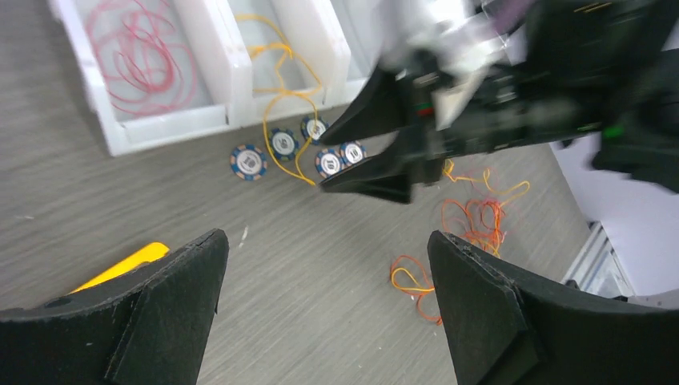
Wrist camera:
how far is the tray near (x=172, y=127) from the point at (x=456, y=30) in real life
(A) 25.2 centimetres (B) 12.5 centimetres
(A)
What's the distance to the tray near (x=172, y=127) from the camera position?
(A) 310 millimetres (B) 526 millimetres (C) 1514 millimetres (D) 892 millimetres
(A)
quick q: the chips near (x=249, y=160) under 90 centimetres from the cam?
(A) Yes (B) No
(A)
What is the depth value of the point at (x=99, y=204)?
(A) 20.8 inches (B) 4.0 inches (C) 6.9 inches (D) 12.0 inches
(D)
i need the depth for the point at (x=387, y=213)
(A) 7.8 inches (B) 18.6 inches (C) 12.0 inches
(B)
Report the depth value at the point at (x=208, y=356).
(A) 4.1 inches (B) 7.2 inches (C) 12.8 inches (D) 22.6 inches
(C)
